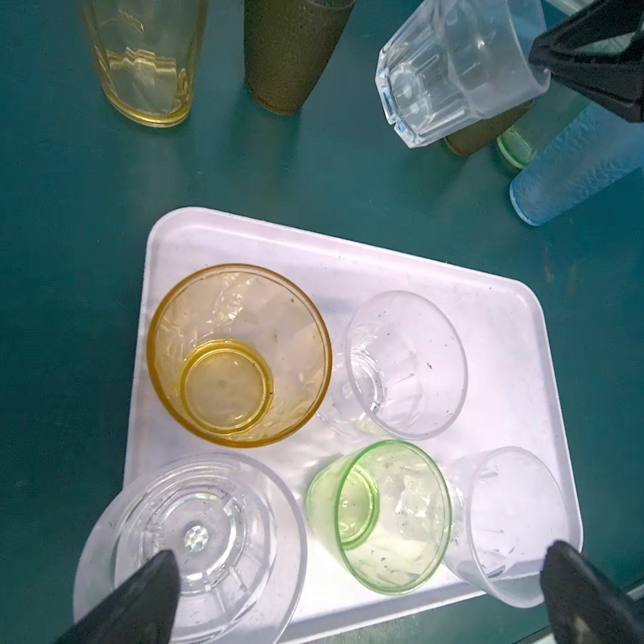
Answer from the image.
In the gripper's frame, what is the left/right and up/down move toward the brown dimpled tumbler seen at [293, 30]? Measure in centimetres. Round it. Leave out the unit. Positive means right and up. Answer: [-4, 16]
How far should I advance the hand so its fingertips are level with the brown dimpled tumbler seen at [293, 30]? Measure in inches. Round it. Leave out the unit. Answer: 10
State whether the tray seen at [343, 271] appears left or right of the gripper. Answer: left
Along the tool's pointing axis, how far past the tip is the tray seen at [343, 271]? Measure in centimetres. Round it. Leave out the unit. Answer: 23
